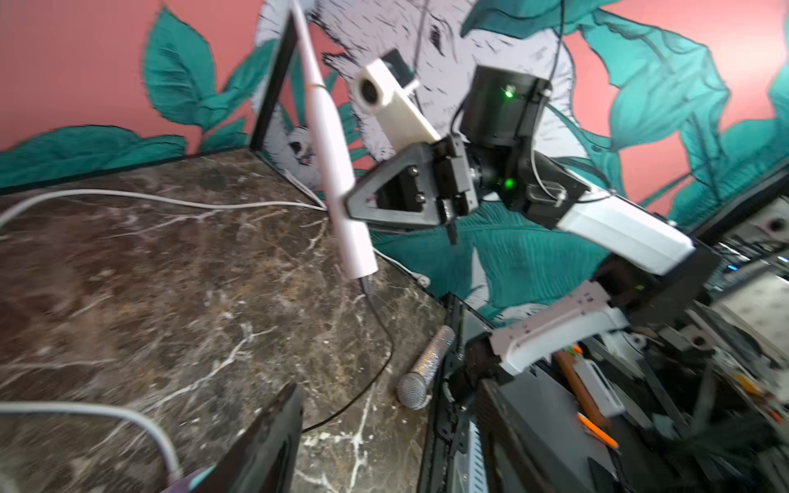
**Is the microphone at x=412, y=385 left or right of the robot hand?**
right

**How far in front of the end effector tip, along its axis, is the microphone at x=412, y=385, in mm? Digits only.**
262

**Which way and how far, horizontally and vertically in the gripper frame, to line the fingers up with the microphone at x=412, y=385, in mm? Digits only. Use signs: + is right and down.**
(43, 347)

